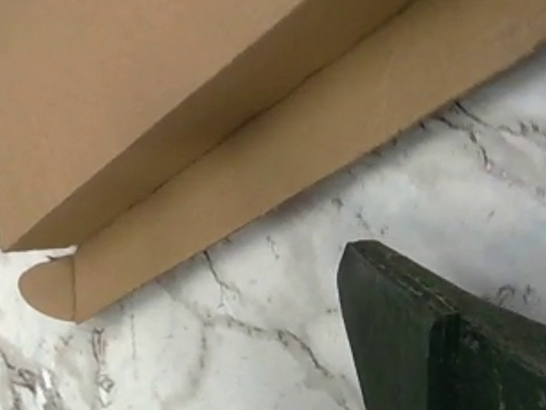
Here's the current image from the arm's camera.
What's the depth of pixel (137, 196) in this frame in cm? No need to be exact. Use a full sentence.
Pixel (137, 196) sits 23 centimetres from the camera.
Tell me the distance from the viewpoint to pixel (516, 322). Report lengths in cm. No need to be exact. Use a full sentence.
The camera depth at pixel (516, 322) is 10 centimetres.
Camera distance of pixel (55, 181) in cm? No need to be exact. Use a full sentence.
The distance between the lens and pixel (55, 181) is 22 centimetres.
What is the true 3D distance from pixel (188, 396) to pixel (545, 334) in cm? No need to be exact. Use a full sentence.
Taking depth into account, pixel (188, 396) and pixel (545, 334) are 15 centimetres apart.
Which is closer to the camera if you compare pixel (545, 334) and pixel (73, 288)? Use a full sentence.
For pixel (545, 334) versus pixel (73, 288), closer to the camera is pixel (545, 334).
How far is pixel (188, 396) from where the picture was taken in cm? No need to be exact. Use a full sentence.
From where the picture was taken, pixel (188, 396) is about 23 centimetres away.
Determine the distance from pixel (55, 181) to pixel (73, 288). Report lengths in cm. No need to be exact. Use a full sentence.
Pixel (73, 288) lies at a distance from pixel (55, 181) of about 6 centimetres.
